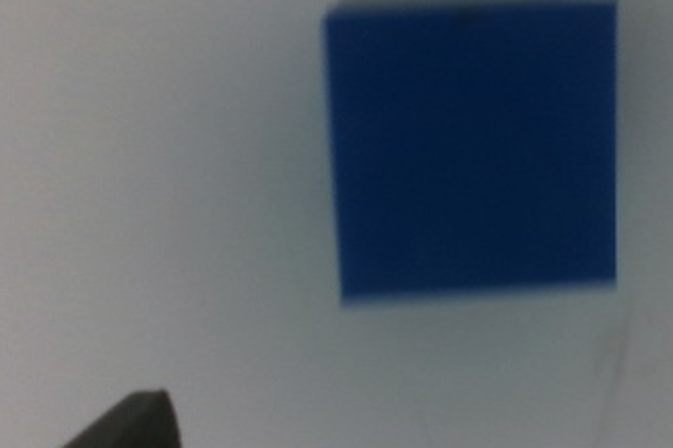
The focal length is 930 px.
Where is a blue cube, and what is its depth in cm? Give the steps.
Position in the image: (469, 83)
Edges: (469, 5), (480, 290)
Size in pixels = √((480 - 469)² + (290 - 5)²) = 285 px
Actual size ≈ 5.1 cm
Depth = focal length × actual size / size in pixels = 930 × 5.1 / 285 = 16.6 cm
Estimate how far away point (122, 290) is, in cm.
21.5
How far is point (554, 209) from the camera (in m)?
0.168
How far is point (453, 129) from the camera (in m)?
0.162
